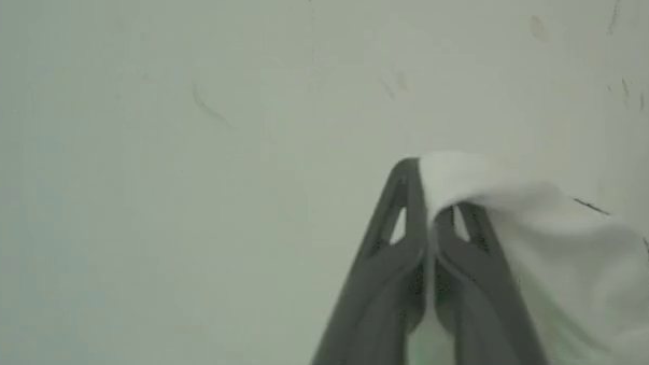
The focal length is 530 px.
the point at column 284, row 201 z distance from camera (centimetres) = 31
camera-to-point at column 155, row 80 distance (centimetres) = 27
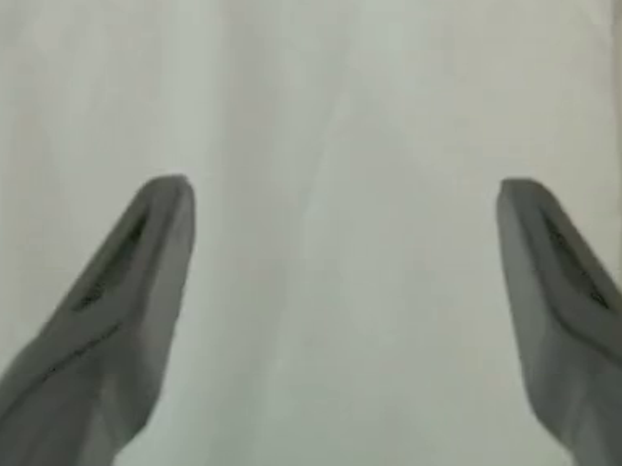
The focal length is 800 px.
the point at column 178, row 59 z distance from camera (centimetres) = 23
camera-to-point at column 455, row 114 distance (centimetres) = 22
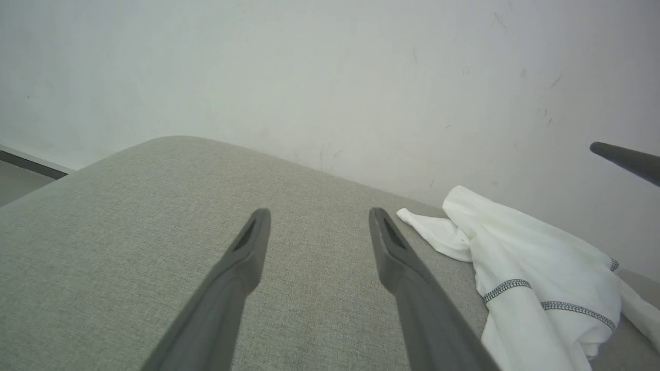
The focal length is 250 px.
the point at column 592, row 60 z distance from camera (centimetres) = 42
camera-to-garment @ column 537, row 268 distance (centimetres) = 27
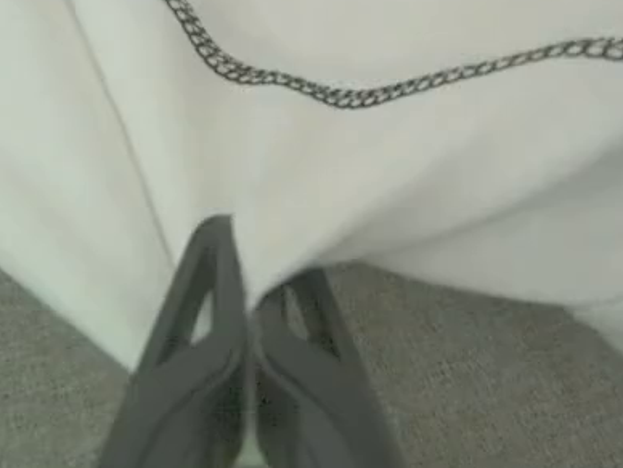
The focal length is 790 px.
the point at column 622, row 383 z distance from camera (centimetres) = 19
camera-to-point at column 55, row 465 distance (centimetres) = 16
